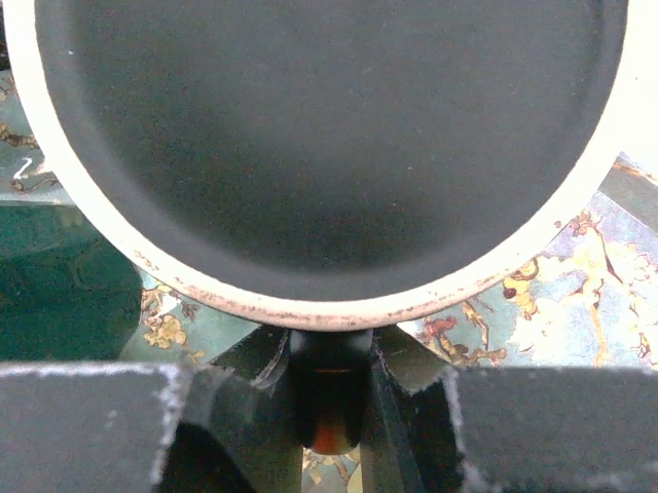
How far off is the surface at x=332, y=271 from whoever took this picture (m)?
Maybe 0.075 m.
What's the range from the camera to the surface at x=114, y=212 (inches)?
That's 3.0 in.
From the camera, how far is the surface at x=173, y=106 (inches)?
The surface at x=173, y=106 sits about 3.1 in away.
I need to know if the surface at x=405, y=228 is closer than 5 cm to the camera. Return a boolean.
False
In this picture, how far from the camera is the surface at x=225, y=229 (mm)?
The depth is 77 mm.
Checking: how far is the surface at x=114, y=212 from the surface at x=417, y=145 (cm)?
Roughly 5.9 cm.
